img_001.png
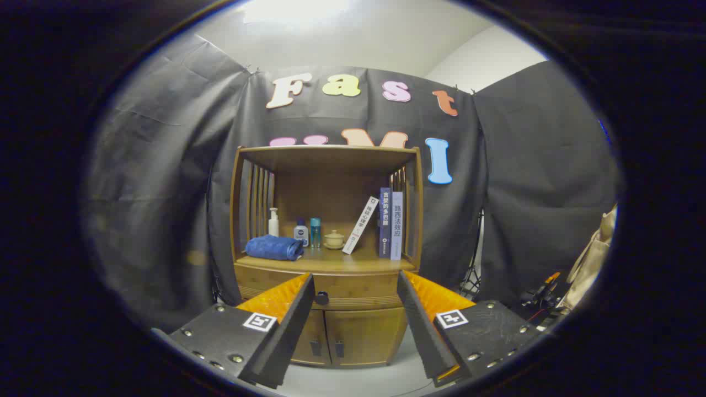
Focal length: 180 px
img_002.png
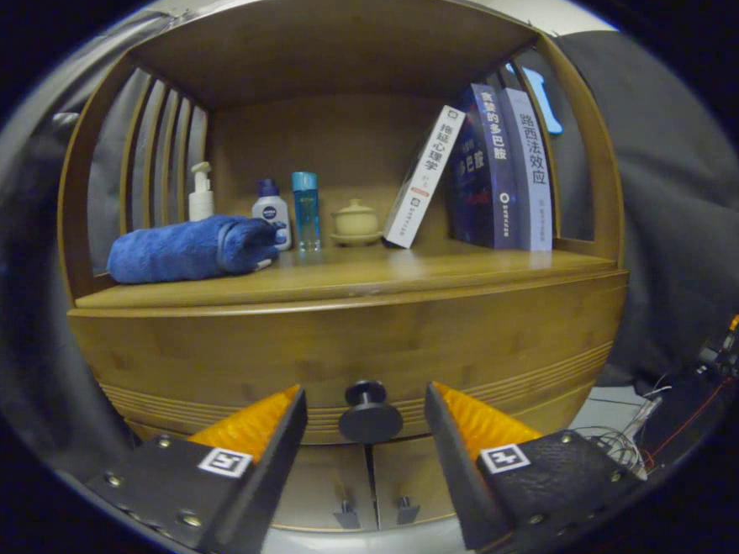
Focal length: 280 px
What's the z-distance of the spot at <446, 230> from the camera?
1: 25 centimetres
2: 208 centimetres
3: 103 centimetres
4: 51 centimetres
4
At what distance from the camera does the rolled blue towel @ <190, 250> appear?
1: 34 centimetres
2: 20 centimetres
2
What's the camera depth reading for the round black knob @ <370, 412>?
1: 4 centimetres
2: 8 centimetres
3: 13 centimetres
3
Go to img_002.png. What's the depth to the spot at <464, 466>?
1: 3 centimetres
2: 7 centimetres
2
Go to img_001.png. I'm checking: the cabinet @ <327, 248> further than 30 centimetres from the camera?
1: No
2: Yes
2
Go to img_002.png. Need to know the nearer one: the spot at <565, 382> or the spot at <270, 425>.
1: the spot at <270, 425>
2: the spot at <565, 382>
1
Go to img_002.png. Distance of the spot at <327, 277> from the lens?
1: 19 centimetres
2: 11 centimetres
1
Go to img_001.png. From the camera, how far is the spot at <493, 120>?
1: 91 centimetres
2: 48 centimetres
1
